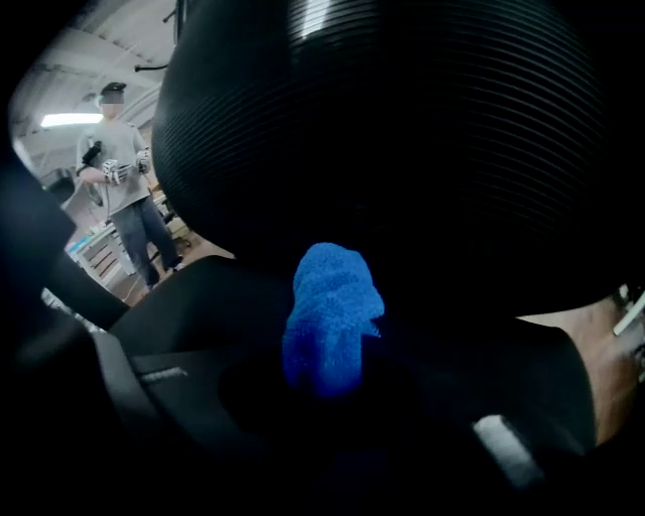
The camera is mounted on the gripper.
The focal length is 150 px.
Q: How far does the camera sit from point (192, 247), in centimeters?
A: 148.6 cm.
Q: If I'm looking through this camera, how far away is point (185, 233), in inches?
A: Roughly 72.2 in from the viewpoint.
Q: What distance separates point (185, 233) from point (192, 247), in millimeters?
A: Approximately 688 mm.
